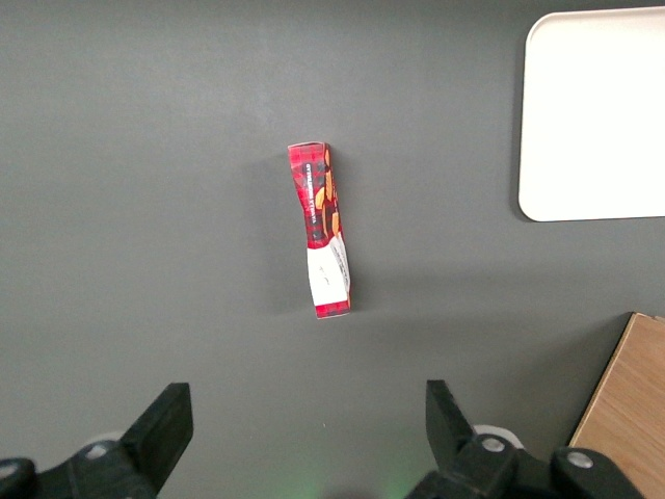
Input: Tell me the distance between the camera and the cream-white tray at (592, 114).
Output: 0.54 m
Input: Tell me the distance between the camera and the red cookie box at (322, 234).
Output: 0.48 m
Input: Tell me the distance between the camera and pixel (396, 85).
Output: 0.54 m
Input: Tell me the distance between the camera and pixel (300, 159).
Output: 0.45 m
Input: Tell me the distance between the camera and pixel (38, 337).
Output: 0.62 m
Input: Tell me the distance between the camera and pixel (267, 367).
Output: 0.63 m
